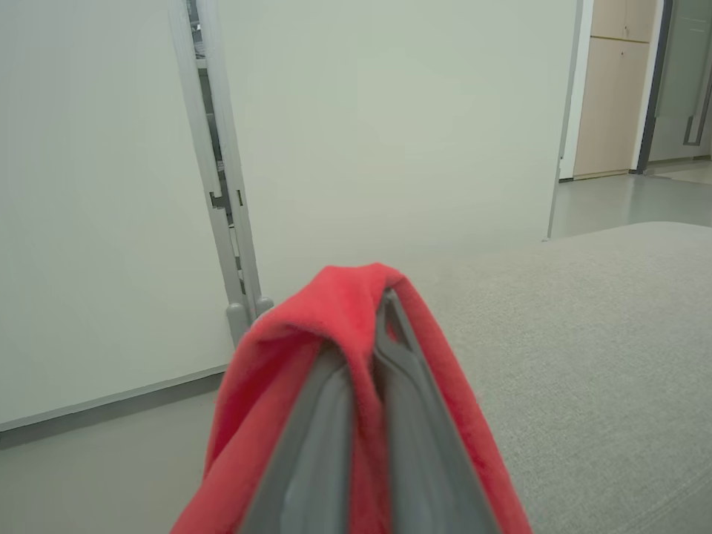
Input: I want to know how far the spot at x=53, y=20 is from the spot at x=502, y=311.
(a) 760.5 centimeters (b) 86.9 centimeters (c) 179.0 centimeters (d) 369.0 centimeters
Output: (b) 86.9 centimeters
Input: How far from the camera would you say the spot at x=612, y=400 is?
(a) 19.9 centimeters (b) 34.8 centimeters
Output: (b) 34.8 centimeters
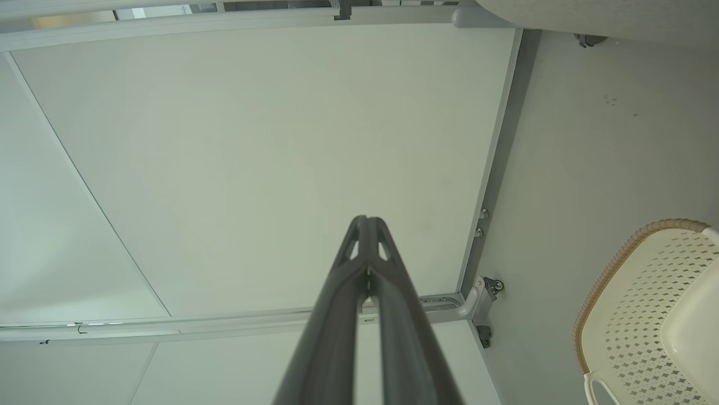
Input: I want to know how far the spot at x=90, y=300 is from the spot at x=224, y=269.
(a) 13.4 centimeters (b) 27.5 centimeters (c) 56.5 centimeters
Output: (c) 56.5 centimeters
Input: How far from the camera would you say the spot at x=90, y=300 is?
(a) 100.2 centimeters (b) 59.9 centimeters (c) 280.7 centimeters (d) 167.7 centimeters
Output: (a) 100.2 centimeters
